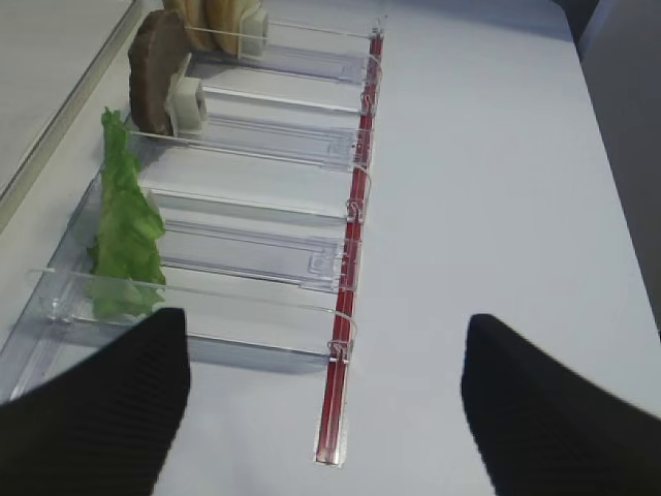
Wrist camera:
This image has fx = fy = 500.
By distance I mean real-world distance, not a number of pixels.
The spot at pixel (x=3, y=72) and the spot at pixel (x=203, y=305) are 28 centimetres apart.
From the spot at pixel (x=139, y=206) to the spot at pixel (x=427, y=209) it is 21 centimetres.
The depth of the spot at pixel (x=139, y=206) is 25 centimetres.
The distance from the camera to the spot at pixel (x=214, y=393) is 28 centimetres.
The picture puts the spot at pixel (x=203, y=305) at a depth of 31 centimetres.
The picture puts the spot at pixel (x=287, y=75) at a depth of 45 centimetres.
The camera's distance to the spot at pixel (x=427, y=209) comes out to 37 centimetres.
